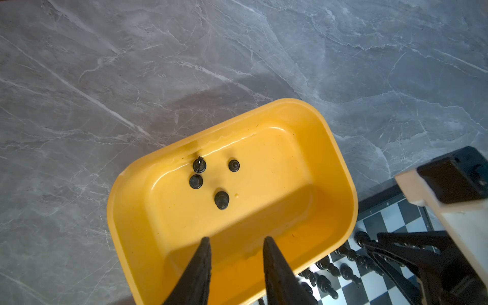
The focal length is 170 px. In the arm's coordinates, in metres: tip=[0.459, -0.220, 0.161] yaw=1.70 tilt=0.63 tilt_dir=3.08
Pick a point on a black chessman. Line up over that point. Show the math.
Black chessman: at (346, 271)
Spot straight below the gripper: (223, 207)
Error right in the image ≈ 0.163 m
Error up in the image ≈ -0.080 m
Image right, in the arm's axes = (cos(yaw), sin(yaw)) = (cos(1.70), sin(1.70)) = (-0.129, 0.992)
Image up, in the arm's axes = (-sin(yaw), cos(yaw)) = (-0.992, -0.129)
Move = error right × image right + error up × image up = 0.163 × (-0.129, 0.992) + (-0.080) × (-0.992, -0.129) = (0.058, 0.172) m
New position = tip + move = (0.459, -0.220) + (0.058, 0.172) = (0.517, -0.048) m
Distance to move = √(0.058² + 0.172²) = 0.182 m
Already lined up (within 0.02 m)? 0.182 ≥ 0.02, so no
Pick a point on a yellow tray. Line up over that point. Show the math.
Yellow tray: at (290, 188)
Spot straight below the gripper: (223, 207)
Error right in the image ≈ 0.097 m
Error up in the image ≈ 0.021 m
Image right, in the arm's axes = (cos(yaw), sin(yaw)) = (cos(1.70), sin(1.70)) = (-0.129, 0.992)
Image up, in the arm's axes = (-sin(yaw), cos(yaw)) = (-0.992, -0.129)
Move = error right × image right + error up × image up = 0.097 × (-0.129, 0.992) + 0.021 × (-0.992, -0.129) = (-0.033, 0.094) m
New position = tip + move = (0.459, -0.220) + (-0.033, 0.094) = (0.426, -0.126) m
Distance to move = √((-0.033)² + 0.094²) = 0.100 m
Already lined up (within 0.02 m)? 0.100 ≥ 0.02, so no
